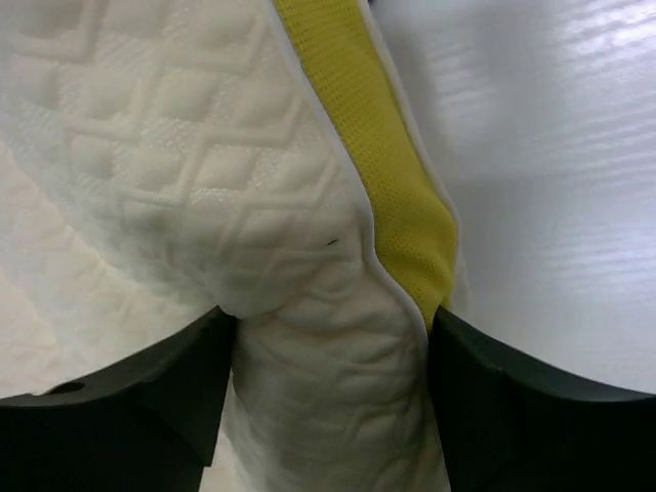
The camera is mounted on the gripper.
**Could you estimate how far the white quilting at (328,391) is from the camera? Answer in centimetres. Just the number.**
11.7

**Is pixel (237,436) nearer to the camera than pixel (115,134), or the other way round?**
pixel (115,134)

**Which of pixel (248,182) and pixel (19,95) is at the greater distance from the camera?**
pixel (19,95)

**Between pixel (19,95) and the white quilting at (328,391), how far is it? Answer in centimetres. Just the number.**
13.3

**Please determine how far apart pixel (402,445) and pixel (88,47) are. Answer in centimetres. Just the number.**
14.5

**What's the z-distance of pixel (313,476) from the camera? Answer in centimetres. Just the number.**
12.6

